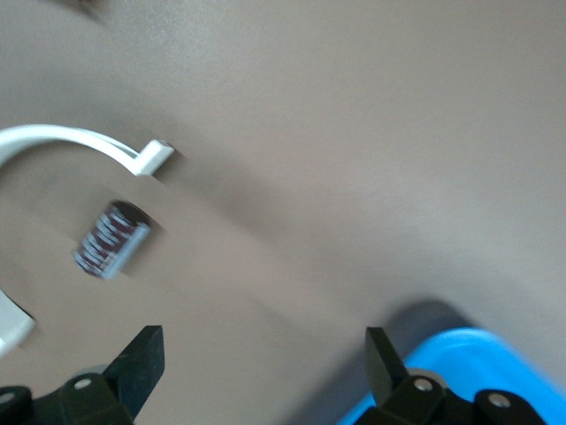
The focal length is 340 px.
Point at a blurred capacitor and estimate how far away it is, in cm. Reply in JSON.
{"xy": [111, 239], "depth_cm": 21.5}
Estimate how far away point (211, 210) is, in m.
0.242
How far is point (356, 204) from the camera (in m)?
0.244
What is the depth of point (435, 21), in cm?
21.7
